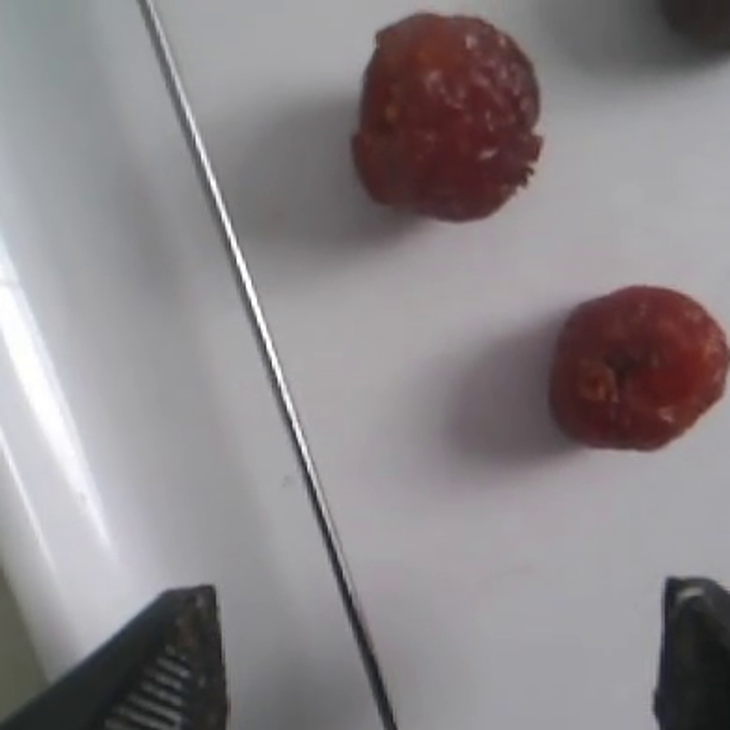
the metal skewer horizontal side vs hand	left
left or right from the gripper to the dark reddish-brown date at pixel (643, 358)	right
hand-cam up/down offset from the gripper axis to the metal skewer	up: 6.2 centimetres
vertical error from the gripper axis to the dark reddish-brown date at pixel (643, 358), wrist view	up: 3.3 centimetres
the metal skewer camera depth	14.0 centimetres
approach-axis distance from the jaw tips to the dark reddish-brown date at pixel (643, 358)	2.2 centimetres
